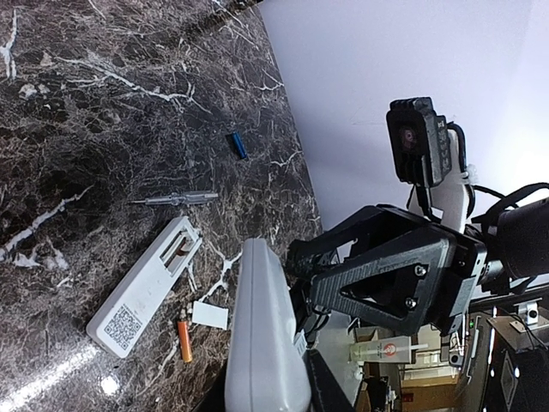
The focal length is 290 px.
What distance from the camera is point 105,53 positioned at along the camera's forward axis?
238mm

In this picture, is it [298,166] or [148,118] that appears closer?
[148,118]

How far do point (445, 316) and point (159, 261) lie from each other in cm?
22.5

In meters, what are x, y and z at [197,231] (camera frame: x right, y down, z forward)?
(-0.079, 0.027, 0.327)

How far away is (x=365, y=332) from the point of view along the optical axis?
84.4cm

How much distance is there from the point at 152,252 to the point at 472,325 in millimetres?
840

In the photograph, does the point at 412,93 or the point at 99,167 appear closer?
the point at 99,167

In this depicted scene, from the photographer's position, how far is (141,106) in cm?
27.8

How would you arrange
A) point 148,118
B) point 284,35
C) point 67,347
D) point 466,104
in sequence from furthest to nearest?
1. point 284,35
2. point 466,104
3. point 148,118
4. point 67,347

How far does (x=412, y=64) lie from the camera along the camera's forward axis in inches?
24.56

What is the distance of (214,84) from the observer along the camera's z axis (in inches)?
16.17

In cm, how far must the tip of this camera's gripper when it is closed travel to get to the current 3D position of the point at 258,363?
3.5

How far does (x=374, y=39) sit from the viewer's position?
647 mm

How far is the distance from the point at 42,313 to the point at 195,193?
207mm

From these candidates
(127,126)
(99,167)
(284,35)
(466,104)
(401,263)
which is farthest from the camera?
(284,35)

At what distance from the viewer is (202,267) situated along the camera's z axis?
32.3 centimetres

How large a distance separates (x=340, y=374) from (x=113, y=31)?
84.0 centimetres

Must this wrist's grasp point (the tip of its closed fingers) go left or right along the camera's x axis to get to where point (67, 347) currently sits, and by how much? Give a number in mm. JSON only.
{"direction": "left", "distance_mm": 149}

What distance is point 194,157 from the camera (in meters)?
0.346

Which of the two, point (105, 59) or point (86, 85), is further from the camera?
point (105, 59)

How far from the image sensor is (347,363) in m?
0.745

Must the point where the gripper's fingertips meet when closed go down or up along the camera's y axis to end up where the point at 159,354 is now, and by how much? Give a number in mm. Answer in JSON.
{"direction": "down", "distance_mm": 83}

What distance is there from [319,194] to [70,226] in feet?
2.242

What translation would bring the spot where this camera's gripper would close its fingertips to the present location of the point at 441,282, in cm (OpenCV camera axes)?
(10.3, -0.8, 6.0)

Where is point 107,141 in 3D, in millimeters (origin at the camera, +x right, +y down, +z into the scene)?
(-145, -60, 236)

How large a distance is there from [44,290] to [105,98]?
7.06 inches

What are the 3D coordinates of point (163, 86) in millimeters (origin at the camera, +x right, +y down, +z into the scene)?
(-122, -142, 313)
